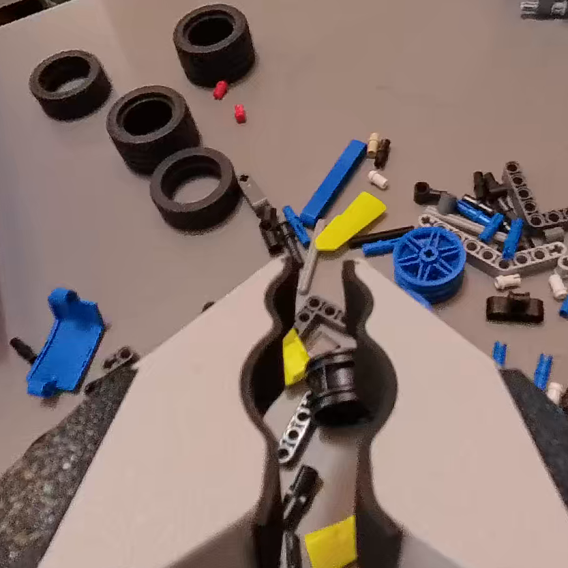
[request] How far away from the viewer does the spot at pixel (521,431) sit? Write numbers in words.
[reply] Eight centimetres
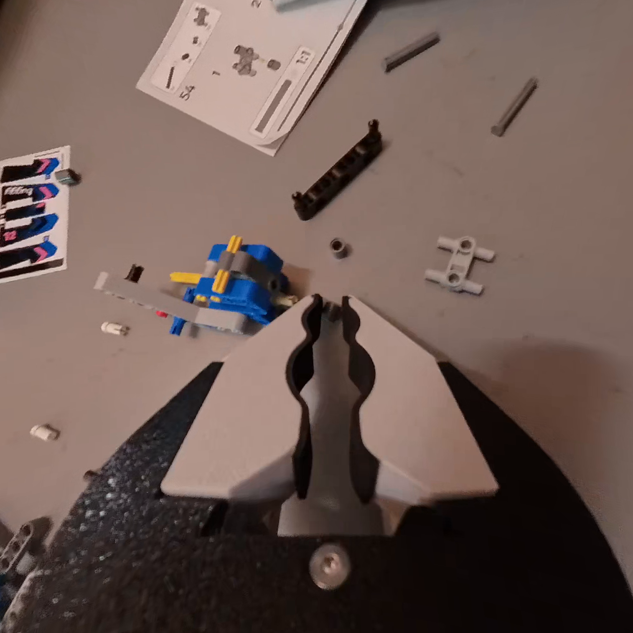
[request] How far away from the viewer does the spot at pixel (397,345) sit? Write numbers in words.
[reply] Ten centimetres
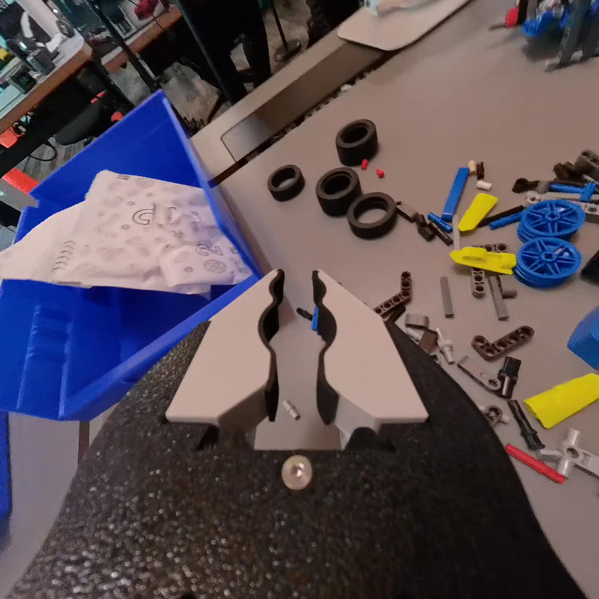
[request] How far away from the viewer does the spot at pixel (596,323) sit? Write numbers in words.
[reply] Thirteen centimetres
